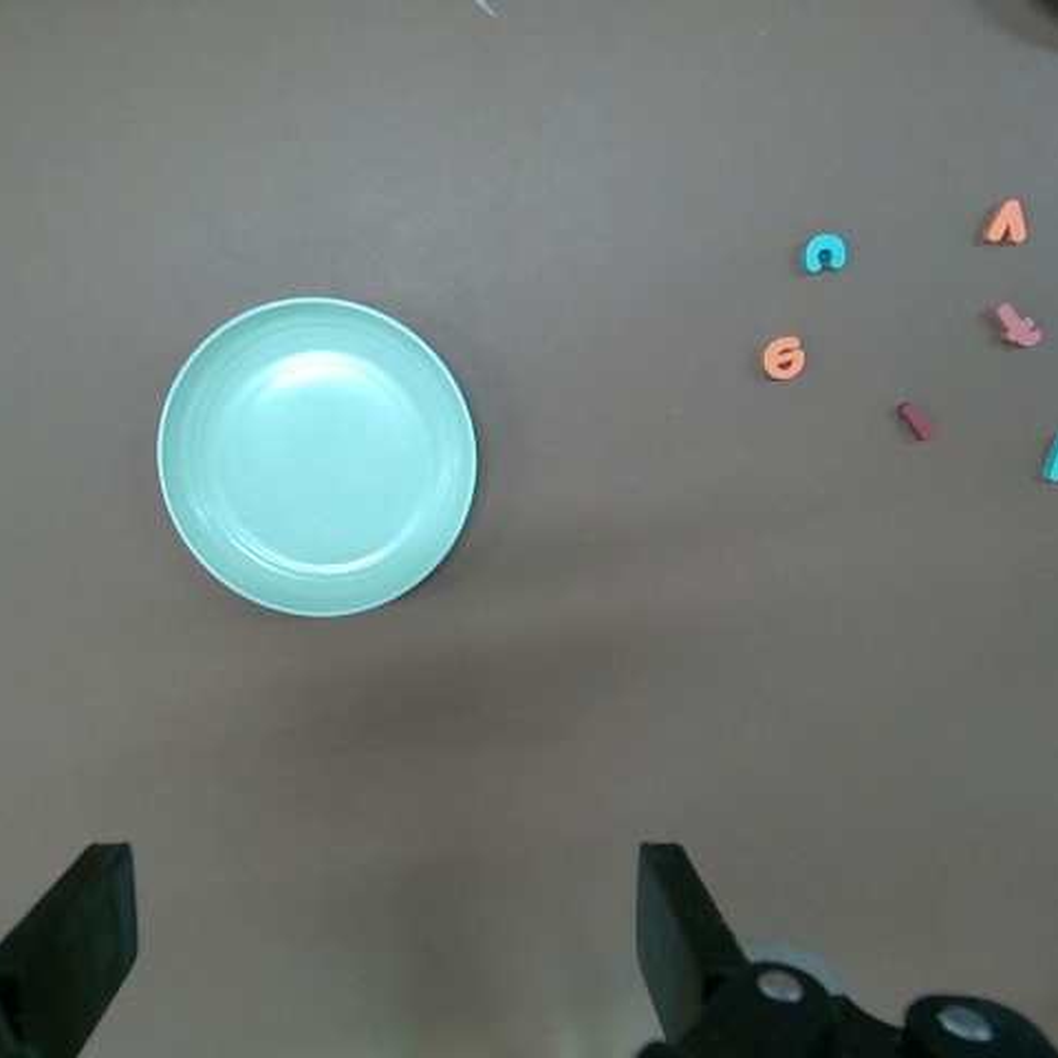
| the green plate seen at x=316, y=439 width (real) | 19.5 cm |
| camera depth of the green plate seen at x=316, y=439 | 54.3 cm |
